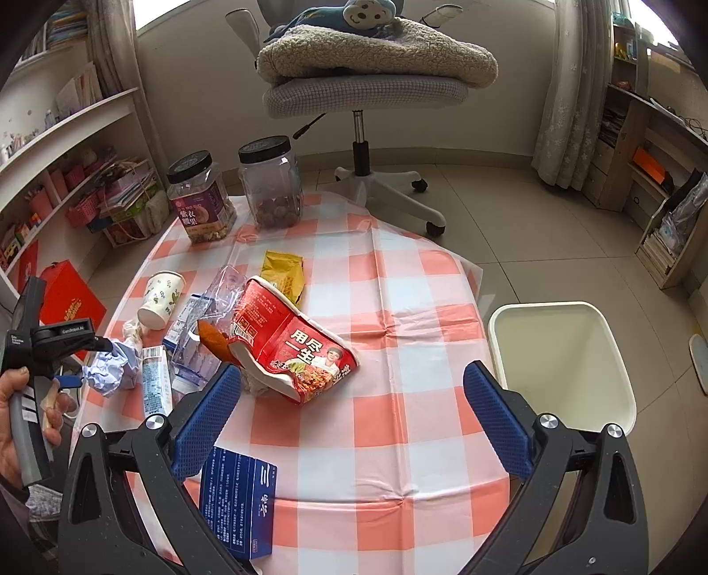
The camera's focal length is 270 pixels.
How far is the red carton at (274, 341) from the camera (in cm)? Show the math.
Real size: about 12.2 cm
Edges: (234, 310), (332, 386)
Apparent size = sqrt((332 - 234)^2 + (386 - 310)^2) = 124 px
Depth = focal length * real size / apparent size = 270 * 12.2 / 124 = 26.6 cm
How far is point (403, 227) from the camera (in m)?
0.902
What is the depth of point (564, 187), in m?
1.035
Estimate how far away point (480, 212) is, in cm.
95.8
